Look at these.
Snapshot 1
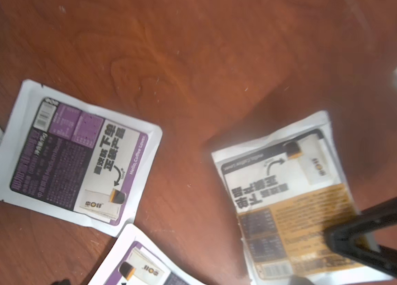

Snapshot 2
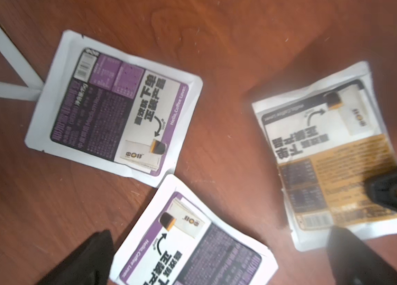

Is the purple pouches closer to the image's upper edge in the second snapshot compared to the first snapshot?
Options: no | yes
yes
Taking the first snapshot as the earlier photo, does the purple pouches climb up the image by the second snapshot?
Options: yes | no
yes
